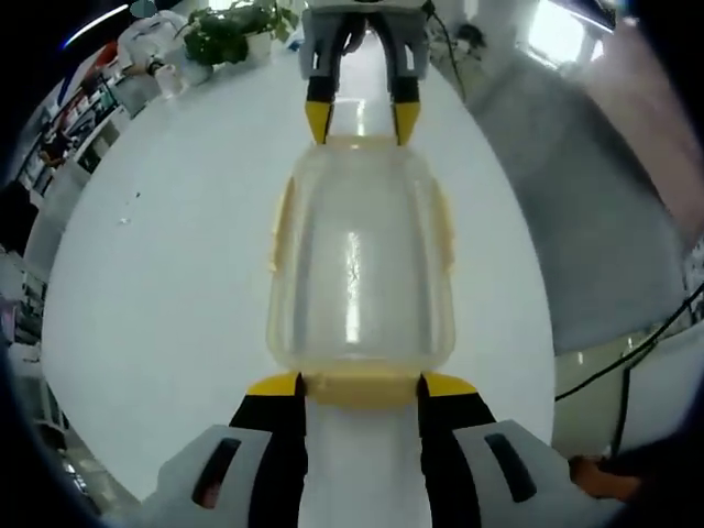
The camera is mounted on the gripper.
Operator: Range to pixel (418, 437)?
Robot: Around 14.4 centimeters.
Operator: Give the depth of pixel (321, 149) relative to the camera.
Robot: Around 17.6 centimeters.
Operator: Looking at this photo, is pixel (208, 399) farther from the camera than pixel (162, 278)?
Robot: No.
Operator: checking depth order, pixel (508, 408) or pixel (451, 141) nearer the camera?
Robot: Pixel (508, 408).
Operator: depth of pixel (261, 202)
Robot: Around 23.1 centimeters.
